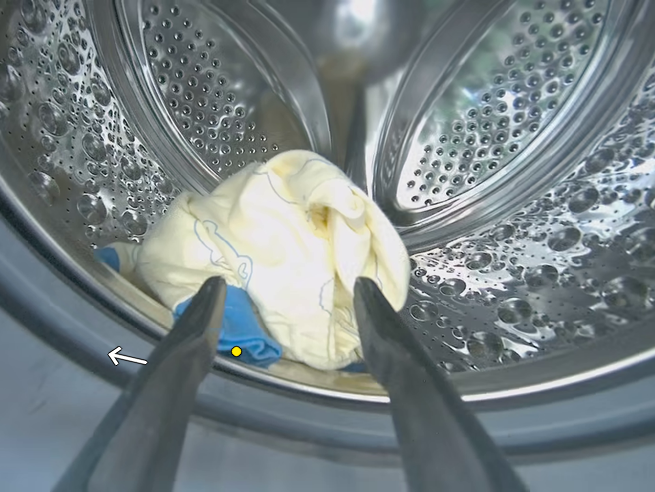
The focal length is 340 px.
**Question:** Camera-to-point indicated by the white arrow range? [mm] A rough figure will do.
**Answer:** 113

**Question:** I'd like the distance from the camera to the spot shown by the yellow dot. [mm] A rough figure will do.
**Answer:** 160

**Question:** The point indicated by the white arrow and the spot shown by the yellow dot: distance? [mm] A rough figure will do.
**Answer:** 60

